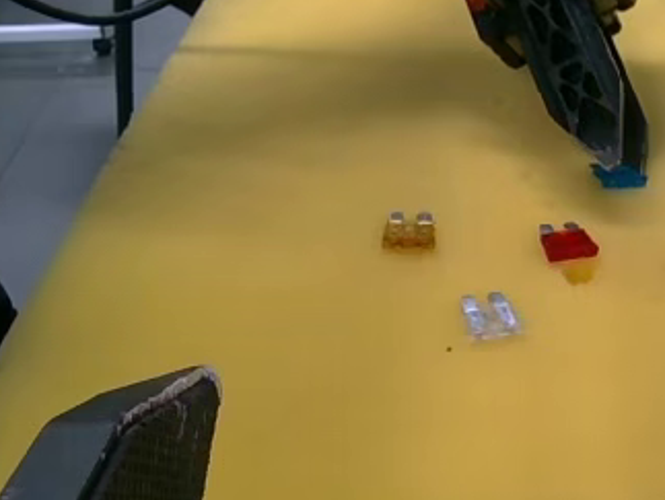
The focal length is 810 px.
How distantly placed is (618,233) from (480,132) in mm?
75

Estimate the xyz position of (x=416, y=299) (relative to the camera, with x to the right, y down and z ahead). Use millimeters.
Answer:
(29, 17, 274)

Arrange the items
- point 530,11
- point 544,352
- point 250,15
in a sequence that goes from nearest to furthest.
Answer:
point 544,352 → point 530,11 → point 250,15

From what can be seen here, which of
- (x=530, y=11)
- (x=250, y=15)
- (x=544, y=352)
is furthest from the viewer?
(x=250, y=15)

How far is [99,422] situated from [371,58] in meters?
0.32

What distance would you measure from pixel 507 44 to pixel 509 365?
0.16 meters

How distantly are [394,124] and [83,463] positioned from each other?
0.938 feet

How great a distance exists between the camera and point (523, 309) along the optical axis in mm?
270

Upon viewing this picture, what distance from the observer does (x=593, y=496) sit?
0.22m

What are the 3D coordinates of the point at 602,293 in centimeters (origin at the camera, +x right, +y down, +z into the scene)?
(9.5, 1.5, 27.4)

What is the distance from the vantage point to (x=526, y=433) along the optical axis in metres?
0.23

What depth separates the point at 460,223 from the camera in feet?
0.98

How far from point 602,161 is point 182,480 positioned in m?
0.26

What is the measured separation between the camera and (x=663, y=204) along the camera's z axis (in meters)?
0.31

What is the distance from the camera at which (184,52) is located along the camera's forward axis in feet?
1.29

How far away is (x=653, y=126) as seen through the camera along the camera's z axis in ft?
1.12

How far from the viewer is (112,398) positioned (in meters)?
0.09

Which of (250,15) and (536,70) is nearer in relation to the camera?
(536,70)

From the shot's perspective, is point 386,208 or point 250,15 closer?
point 386,208

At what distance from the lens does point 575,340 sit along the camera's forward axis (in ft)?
0.85

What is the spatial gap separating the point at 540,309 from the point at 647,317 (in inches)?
1.47

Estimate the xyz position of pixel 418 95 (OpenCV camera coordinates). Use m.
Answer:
(0.038, -0.067, 0.357)
